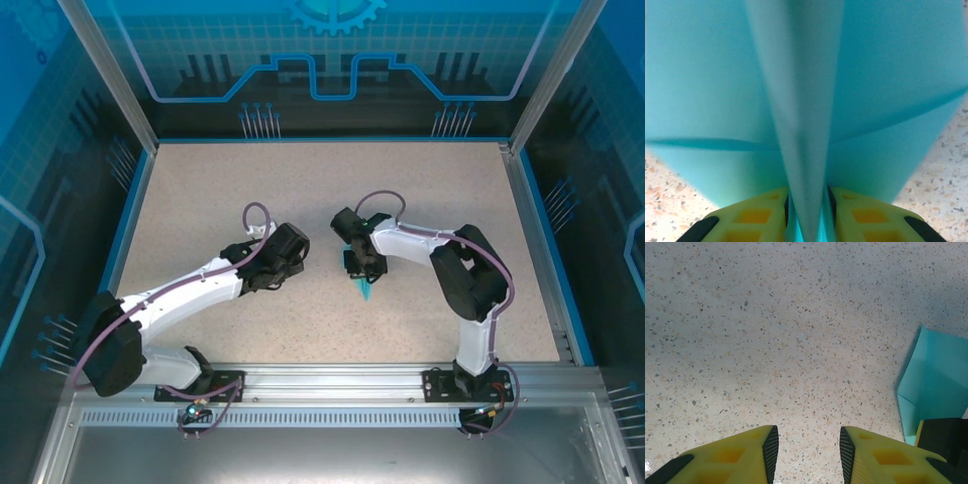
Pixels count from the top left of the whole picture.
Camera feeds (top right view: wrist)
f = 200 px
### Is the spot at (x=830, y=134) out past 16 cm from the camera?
no

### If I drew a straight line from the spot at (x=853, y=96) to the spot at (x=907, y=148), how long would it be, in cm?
3

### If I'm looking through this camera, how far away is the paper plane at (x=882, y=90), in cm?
8

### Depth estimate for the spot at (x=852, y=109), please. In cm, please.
8

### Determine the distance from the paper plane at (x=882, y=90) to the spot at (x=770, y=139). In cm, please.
5

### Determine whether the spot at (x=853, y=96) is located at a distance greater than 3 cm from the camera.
yes

